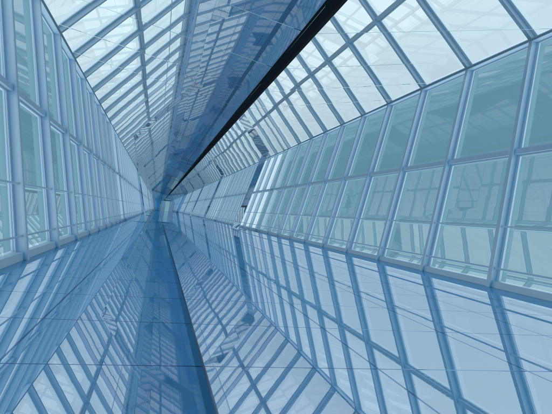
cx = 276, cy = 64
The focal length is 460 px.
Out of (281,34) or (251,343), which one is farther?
(281,34)

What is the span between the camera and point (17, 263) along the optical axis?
5.55 m

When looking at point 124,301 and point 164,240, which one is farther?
point 164,240

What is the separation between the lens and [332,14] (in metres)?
6.52

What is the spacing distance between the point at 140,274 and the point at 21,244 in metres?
1.75

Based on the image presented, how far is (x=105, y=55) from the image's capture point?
37.6 ft

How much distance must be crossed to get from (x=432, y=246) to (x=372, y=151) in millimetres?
27603

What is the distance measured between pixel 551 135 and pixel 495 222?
12321 mm

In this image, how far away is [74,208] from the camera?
9.75 meters

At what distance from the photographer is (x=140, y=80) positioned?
12836 millimetres

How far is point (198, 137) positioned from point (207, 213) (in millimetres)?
25507

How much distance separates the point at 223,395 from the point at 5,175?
21.8m

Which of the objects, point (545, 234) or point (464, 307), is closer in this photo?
point (464, 307)

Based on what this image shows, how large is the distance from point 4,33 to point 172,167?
30.6m

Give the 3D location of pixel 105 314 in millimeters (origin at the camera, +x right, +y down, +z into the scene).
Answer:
(-1269, 1853, 3394)

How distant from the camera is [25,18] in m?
29.6

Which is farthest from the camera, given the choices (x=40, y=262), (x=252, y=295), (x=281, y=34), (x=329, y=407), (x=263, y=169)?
(x=263, y=169)

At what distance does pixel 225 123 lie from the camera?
15.0m

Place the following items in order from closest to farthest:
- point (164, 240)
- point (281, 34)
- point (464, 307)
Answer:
point (464, 307), point (281, 34), point (164, 240)

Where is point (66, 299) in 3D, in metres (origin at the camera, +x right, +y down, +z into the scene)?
(-1.74, 1.94, 3.77)

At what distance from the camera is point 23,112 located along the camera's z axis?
22.6 metres

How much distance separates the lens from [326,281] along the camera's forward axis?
626 cm

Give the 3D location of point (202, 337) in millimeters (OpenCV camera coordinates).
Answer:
(-482, 1786, 2992)
